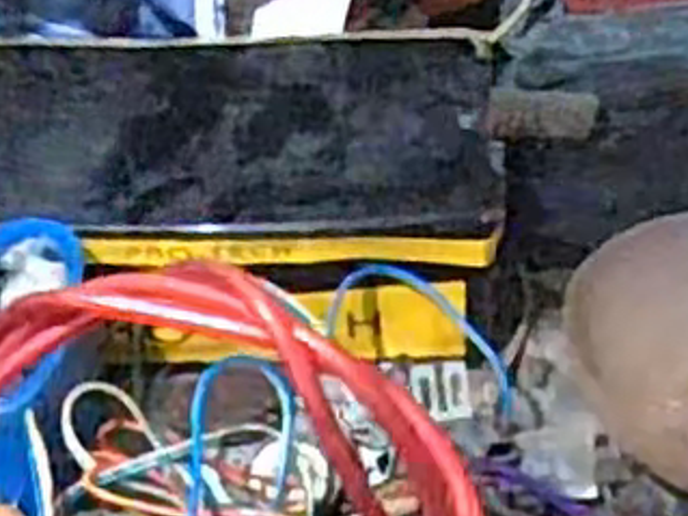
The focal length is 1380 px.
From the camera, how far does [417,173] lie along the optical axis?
3.221 ft

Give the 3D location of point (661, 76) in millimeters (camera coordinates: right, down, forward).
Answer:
(242, -139, 1069)

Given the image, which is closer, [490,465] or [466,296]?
[490,465]

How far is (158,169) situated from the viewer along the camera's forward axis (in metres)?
0.985

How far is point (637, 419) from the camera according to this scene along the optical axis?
1.080m

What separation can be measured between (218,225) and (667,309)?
349mm

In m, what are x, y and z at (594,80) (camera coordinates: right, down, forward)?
(0.191, -0.136, 1.067)

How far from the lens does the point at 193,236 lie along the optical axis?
1.011 metres

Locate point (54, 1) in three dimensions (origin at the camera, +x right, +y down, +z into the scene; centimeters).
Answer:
(-19.4, -17.2, 90.9)

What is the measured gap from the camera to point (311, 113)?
0.949m

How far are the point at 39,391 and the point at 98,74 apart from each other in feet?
0.717

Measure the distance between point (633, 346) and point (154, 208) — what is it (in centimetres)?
38.1

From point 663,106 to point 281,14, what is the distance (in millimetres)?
343

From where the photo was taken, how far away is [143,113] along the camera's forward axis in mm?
954

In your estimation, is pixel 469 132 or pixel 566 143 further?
pixel 566 143

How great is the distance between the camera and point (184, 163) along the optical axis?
0.975m

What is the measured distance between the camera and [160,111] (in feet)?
3.122

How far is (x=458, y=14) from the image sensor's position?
1110 mm

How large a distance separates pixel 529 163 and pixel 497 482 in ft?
0.929

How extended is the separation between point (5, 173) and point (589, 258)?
448 mm

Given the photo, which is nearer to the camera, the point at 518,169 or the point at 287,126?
the point at 287,126
